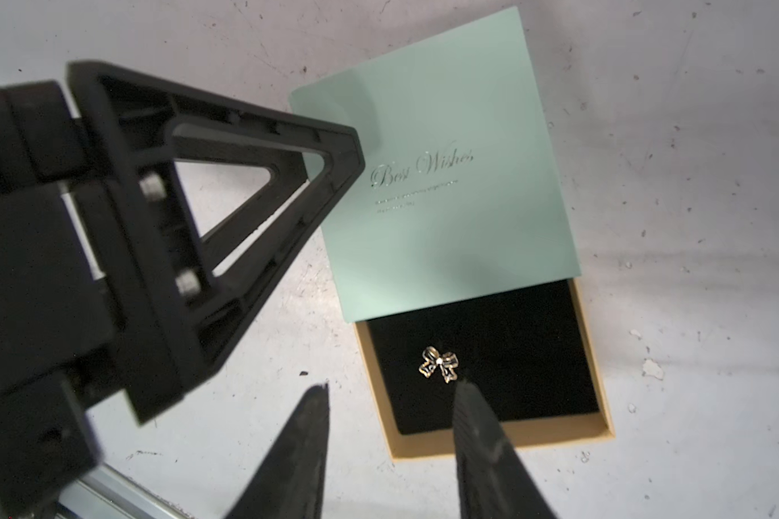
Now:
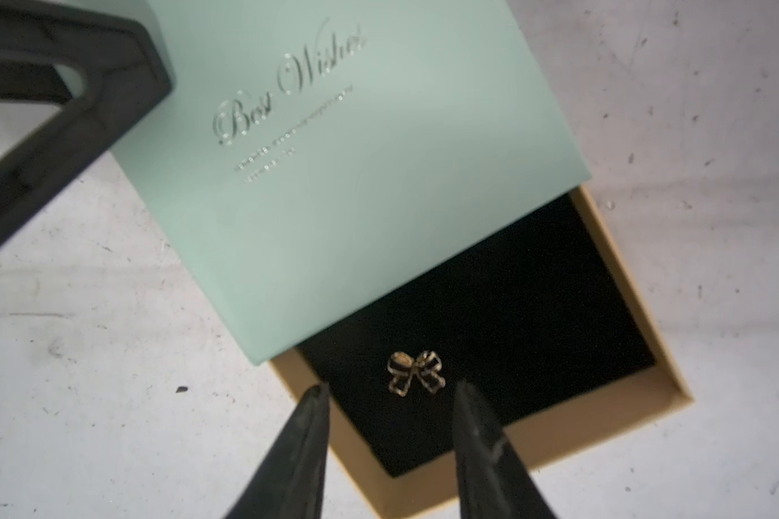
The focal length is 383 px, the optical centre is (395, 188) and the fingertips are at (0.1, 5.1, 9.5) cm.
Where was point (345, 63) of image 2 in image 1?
[457, 166]
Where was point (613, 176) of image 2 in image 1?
[630, 245]
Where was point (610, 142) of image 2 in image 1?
[627, 221]
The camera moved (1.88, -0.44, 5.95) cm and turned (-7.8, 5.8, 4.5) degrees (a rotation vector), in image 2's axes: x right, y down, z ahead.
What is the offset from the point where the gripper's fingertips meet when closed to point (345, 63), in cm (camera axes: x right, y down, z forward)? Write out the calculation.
Match in image 1: (457, 166)
Lens distortion: small
Without the rotation = (457, 166) rotated by (7.8, -5.8, -4.5) degrees = (414, 110)
Shift in x = 414 - 345 = 69 px
Pixels from centre = 414 - 395 = 19 px
Depth = (focal length × move right - pixels from centre × move ahead) / shift = (383 × 1.88 - 19 × 5.95) / 69 = (720.04 - 113.05) / 69 = 606.99 / 69 = 8.8 cm
Right of the camera ≈ -1.2 cm
Down from the camera ≈ -2.7 cm
From the fingertips = (right, down, depth) - fingertips = (-1.2, -2.7, 8.8) - (0.1, 5.1, 9.5) = (-1.3, -7.8, -0.7) cm
Between the fingers? no
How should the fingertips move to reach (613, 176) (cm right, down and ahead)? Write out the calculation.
Match in image 1: (630, 245)
Lens distortion: small
Without the rotation = (630, 245) rotated by (7.8, -5.8, -4.5) degrees = (580, 175)
Shift in x = 580 - 613 = -33 px
Pixels from centre = 580 - 395 = 185 px
Depth = (focal length × move right - pixels from centre × move ahead) / shift = (383 × 1.88 - 185 × 5.95) / (-33) = (720.04 - 1100.75) / (-33) = -380.71 / (-33) = 11.5 cm
Right of the camera = (x - centre x) × depth / focal length = (613 - 395) × 11.5 / 383 = 6.5 cm
Down from the camera = (y - centre y) × depth / focal length = (176 - 188) × 11.5 / 383 = -0.4 cm
From the fingertips = (right, down, depth) - fingertips = (6.5, -0.4, 11.5) - (0.1, 5.1, 9.5) = (6.4, -5.5, 2.0) cm
Between the fingers? no
